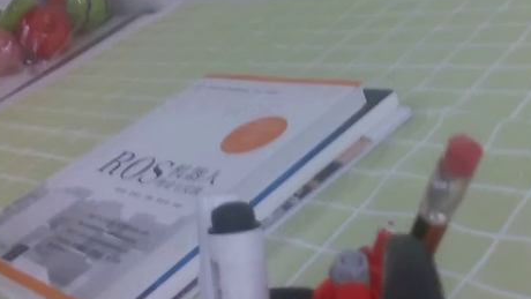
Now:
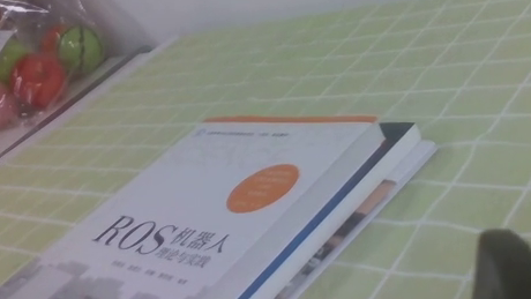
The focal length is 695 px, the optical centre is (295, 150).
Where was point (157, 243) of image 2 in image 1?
[156, 174]
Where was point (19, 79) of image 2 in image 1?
[26, 28]
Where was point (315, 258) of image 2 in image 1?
[295, 196]
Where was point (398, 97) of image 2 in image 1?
[383, 70]
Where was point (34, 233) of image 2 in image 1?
[38, 166]
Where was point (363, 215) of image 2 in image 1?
[340, 164]
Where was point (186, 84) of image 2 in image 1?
[188, 46]
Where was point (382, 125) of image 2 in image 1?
[365, 90]
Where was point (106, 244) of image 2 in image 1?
[110, 173]
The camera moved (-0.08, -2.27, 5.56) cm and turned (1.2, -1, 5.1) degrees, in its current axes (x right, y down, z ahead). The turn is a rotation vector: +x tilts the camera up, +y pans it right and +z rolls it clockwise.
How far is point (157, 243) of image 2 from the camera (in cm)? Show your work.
In image 1: (156, 174)
Lens distortion: small
Without the rotation = (156, 174) rotated by (-1.2, 1, -5.1) degrees = (172, 200)
Shift in y = 200 − 243 = -43 px
Pixels from centre = 200 − 150 = 50 px
Depth = (focal length × move down − pixels from centre × move ahead) / shift = (695 × (-2.27) − 50 × 5.56) / (-43) = (-1577.65 − 278) / (-43) = -1855.65 / (-43) = 43.2 cm
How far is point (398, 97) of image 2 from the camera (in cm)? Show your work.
In image 1: (383, 70)
Lens distortion: small
Without the rotation = (383, 70) rotated by (-1.2, 1, -5.1) degrees = (388, 76)
Shift in y = 76 − 97 = -21 px
Pixels from centre = 76 − 150 = -74 px
Depth = (focal length × move down − pixels from centre × move ahead) / shift = (695 × (-2.27) − (-74) × 5.56) / (-21) = (-1577.65 − (-411.44)) / (-21) = -1166.21 / (-21) = 55.5 cm
